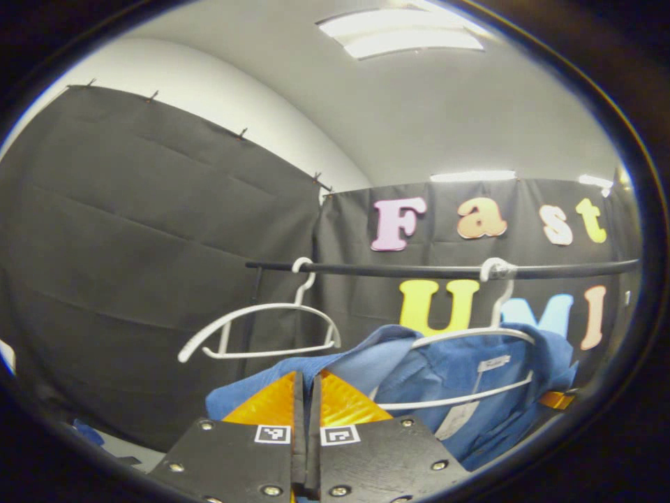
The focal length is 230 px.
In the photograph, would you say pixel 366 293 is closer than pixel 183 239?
No

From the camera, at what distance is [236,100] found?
1.160m

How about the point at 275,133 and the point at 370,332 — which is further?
the point at 275,133

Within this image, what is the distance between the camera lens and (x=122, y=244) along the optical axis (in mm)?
498

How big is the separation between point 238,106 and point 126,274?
1.460 meters

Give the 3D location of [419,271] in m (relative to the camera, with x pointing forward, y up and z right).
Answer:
(0.286, -0.030, 0.115)

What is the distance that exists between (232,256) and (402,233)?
80.3 centimetres

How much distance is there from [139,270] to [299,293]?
0.625 meters

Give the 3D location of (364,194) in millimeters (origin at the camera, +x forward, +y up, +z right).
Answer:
(1299, 388, 186)

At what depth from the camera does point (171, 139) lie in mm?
658

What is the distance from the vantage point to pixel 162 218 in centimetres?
63.6

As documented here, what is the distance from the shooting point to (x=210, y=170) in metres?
0.824

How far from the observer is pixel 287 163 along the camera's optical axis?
4.094 feet

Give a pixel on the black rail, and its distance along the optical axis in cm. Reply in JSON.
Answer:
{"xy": [447, 269], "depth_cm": 26.6}

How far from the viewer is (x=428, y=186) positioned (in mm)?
1112

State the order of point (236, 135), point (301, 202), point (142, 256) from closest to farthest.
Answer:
point (142, 256) < point (236, 135) < point (301, 202)

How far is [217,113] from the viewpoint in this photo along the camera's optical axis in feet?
3.331

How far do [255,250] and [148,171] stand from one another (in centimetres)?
62.3
